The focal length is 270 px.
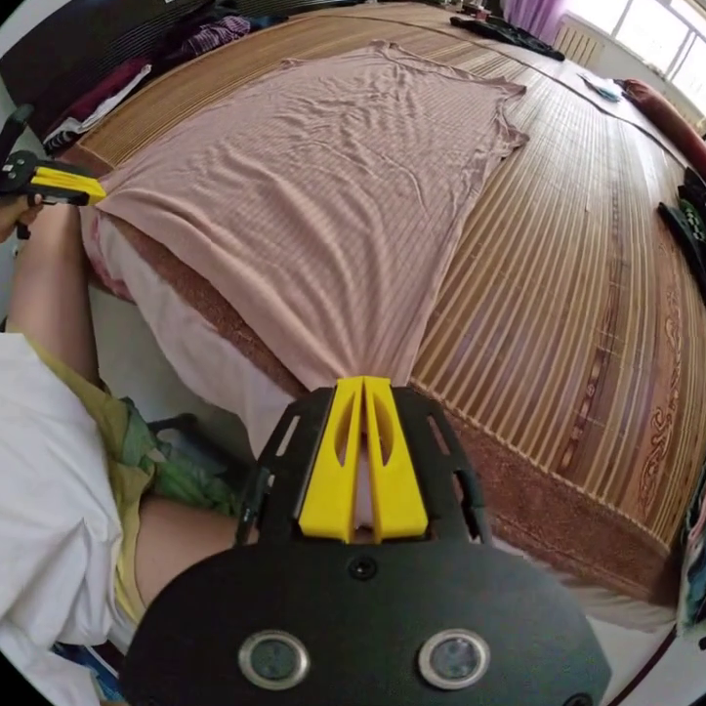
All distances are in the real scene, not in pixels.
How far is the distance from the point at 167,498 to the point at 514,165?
30.35 inches

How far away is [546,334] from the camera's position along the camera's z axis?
0.237 metres

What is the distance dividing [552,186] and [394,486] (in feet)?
1.551

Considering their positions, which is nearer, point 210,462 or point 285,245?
point 285,245

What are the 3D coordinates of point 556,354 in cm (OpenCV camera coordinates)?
(20.4, 0.2, 23.1)

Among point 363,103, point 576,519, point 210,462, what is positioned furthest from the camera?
point 210,462

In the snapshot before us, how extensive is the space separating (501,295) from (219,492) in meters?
0.569

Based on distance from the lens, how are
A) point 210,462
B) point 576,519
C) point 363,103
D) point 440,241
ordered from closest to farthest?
point 576,519, point 440,241, point 363,103, point 210,462

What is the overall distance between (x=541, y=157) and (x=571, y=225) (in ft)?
0.519

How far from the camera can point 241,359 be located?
243mm

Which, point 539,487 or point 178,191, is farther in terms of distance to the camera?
point 178,191

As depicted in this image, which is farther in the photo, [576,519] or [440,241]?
[440,241]

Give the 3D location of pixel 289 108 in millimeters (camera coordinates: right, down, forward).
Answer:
(-110, -405, 345)

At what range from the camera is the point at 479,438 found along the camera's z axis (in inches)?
8.16

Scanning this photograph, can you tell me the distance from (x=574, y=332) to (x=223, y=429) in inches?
37.28

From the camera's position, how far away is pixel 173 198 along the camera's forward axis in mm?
290

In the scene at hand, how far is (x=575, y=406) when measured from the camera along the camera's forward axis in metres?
0.213

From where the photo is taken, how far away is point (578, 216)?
289 millimetres

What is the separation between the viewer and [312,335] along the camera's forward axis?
239mm

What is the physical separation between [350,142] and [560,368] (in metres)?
0.385

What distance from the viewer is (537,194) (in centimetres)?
29.7

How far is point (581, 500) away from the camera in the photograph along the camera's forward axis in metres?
0.174

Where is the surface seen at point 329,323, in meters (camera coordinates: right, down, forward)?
(-0.021, -0.026, 0.240)
